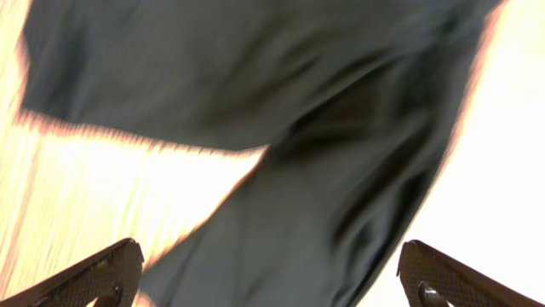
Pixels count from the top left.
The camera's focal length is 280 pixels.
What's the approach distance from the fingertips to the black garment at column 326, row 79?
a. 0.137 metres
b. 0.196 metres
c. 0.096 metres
a.
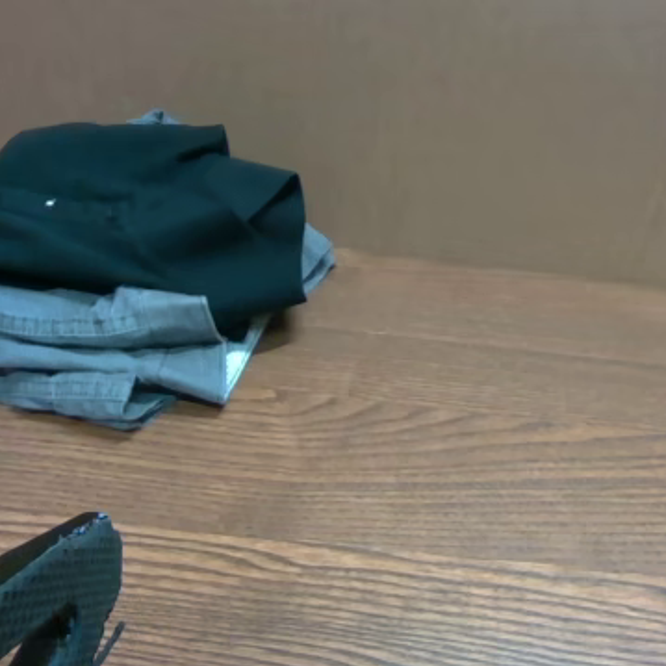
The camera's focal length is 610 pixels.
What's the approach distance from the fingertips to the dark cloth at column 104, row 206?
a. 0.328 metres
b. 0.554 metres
a.
